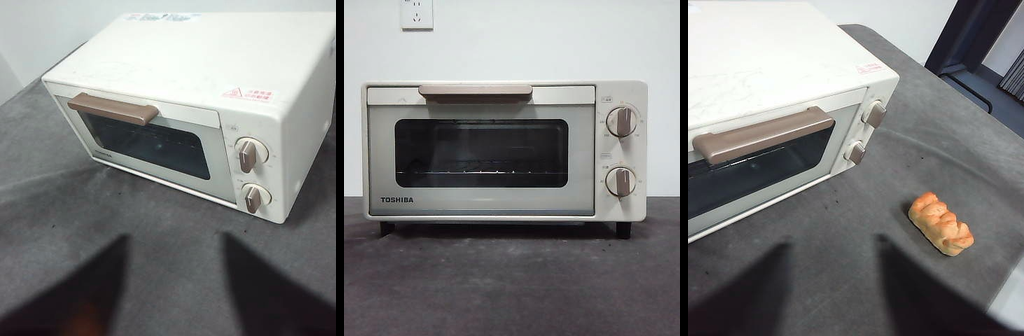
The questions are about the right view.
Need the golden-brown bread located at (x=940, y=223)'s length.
10.6 centimetres
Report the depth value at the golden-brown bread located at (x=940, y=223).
49.9 centimetres
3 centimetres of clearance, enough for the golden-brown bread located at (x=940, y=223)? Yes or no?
no
